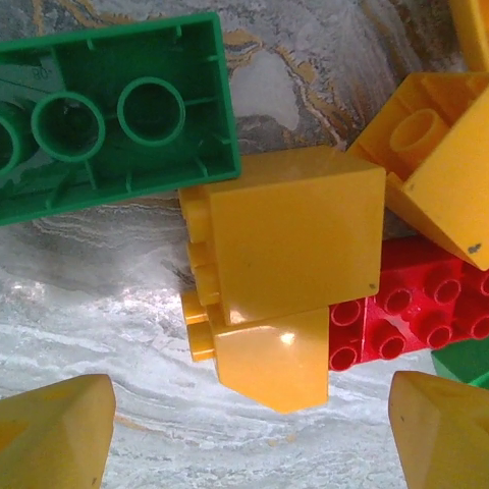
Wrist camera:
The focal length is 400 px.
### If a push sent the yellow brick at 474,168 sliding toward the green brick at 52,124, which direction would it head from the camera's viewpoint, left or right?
left

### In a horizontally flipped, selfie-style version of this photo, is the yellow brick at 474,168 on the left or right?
left

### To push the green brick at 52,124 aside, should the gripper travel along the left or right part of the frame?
left

